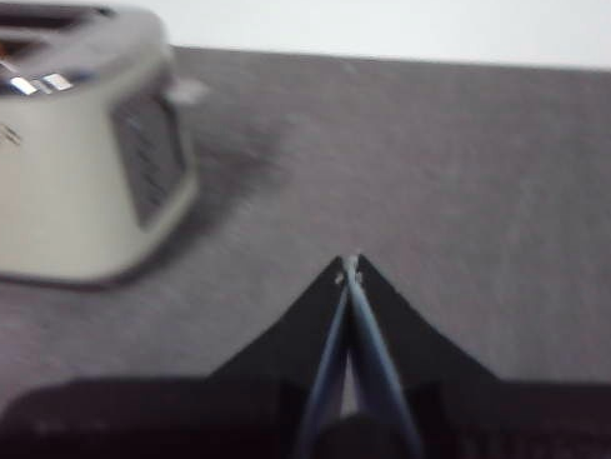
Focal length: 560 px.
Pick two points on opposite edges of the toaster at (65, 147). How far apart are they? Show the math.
Real span ≈ 21.2 cm
Edge pixels: (59, 281), (73, 2)
Span in the image = √((73 − 59)² + (281 − 2)²) = 279 px
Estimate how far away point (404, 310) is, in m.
0.10
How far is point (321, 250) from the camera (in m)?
0.46
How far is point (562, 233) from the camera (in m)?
0.47
